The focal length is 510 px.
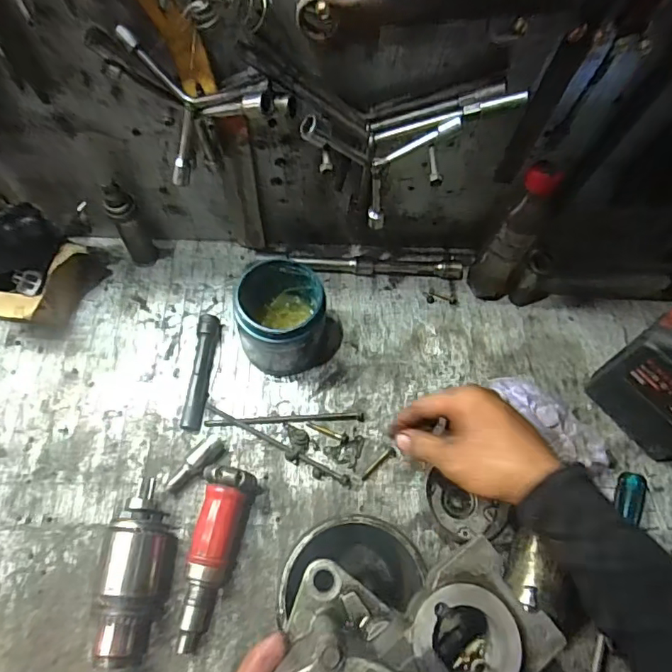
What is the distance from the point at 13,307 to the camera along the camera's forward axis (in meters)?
0.520

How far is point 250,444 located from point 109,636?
20.2cm

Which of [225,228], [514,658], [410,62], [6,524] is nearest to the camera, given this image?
[514,658]

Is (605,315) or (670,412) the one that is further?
(605,315)

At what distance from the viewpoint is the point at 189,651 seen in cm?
44.8

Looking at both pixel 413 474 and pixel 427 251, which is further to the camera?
pixel 427 251

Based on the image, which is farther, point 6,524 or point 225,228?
point 225,228

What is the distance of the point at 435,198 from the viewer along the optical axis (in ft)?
1.928

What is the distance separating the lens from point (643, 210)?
56.6 cm

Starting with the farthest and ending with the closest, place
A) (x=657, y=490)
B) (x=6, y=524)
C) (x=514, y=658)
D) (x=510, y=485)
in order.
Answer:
(x=657, y=490), (x=6, y=524), (x=510, y=485), (x=514, y=658)

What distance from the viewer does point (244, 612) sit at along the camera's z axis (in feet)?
1.526

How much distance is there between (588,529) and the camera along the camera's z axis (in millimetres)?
331

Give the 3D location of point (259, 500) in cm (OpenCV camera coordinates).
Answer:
(-7.7, 16.5, 51.2)

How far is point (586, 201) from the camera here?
0.551 m

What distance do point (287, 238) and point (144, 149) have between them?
0.194 metres

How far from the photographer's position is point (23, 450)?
526 mm

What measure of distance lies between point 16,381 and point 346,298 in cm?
38.1

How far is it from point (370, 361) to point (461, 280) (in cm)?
16.7

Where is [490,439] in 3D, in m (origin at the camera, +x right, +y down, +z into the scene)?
(0.112, 0.075, 0.370)

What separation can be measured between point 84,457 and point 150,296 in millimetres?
198

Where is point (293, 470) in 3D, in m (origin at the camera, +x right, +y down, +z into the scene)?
(-0.044, 0.138, 0.526)

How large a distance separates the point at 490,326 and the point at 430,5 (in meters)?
0.356

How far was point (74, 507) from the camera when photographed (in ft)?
1.644
